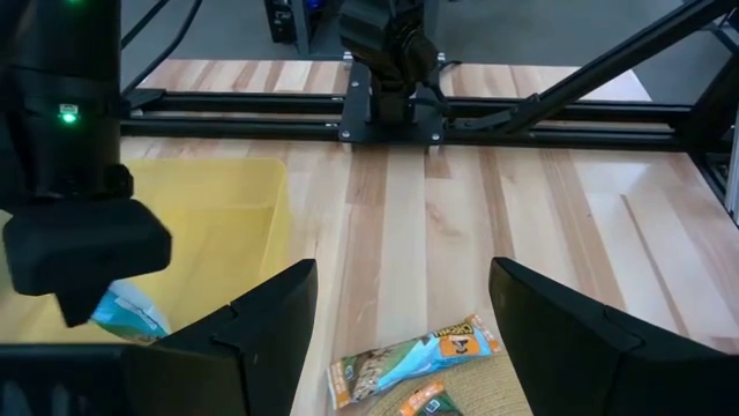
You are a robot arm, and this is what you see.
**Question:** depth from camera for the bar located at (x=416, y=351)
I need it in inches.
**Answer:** about 11.3 inches

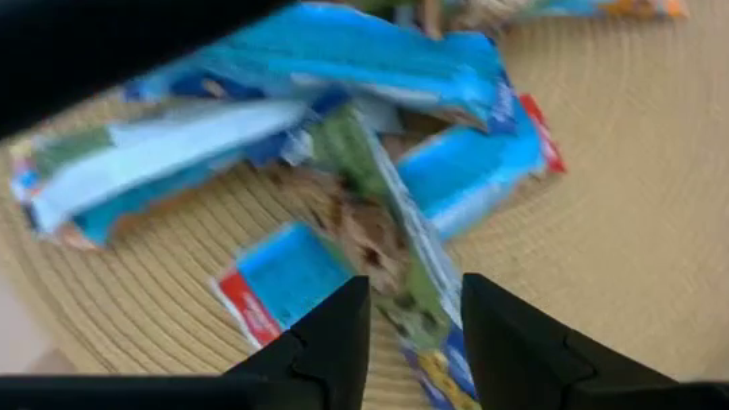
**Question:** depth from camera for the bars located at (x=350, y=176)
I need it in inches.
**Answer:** about 5.4 inches

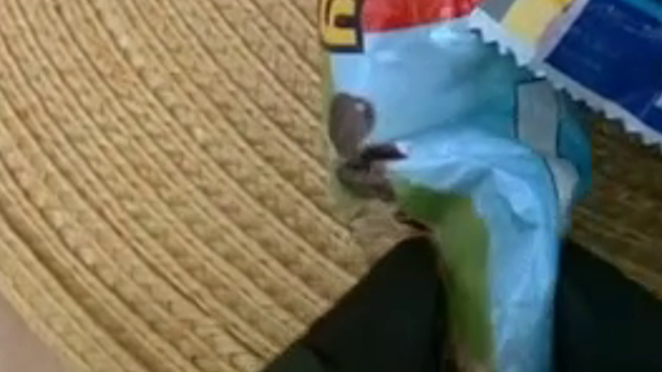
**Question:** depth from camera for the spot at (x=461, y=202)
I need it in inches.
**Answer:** about 3.6 inches

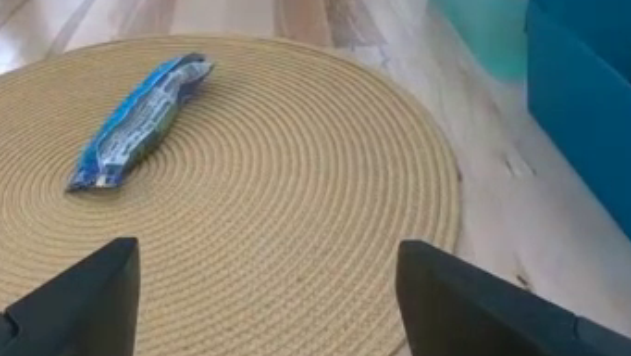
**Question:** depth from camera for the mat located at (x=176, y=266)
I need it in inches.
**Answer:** about 10.8 inches

